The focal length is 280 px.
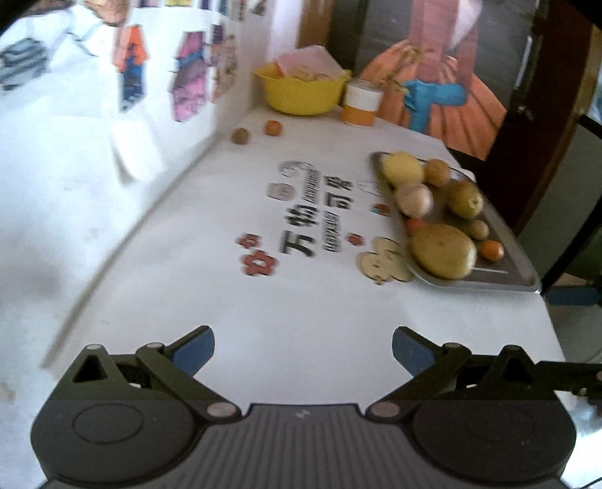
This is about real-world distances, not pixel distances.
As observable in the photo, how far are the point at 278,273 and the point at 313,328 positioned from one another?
0.059 m

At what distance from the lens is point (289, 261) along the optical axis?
0.250 m

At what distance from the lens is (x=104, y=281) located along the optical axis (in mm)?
194

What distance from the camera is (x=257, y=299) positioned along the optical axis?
0.216 meters

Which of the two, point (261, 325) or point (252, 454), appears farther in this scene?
point (261, 325)

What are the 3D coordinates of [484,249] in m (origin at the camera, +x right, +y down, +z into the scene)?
(0.222, -0.014, 0.290)

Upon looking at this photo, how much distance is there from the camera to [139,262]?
0.218 meters

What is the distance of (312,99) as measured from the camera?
0.505 meters

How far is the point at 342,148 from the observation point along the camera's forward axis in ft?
1.514

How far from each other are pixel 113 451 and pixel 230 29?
477 mm

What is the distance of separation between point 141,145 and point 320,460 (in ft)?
0.897

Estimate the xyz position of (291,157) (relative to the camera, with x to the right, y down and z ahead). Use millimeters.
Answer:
(-18, -158, 404)

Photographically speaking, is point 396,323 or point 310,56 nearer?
point 396,323

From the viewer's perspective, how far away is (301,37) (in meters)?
0.534

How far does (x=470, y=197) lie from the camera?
0.318 meters

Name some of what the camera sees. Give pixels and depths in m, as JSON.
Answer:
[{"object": "pale striped round fruit", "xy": [413, 199], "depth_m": 0.309}, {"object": "white-and-orange cup", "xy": [362, 102], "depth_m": 0.523}, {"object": "small orange", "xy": [492, 249], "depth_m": 0.282}, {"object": "yellow round fruit", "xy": [403, 169], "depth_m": 0.353}, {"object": "orange-brown fruit", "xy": [437, 171], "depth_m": 0.391}, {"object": "small brown fruit", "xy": [479, 228], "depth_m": 0.313}]

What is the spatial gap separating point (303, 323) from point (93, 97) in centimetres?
24.2
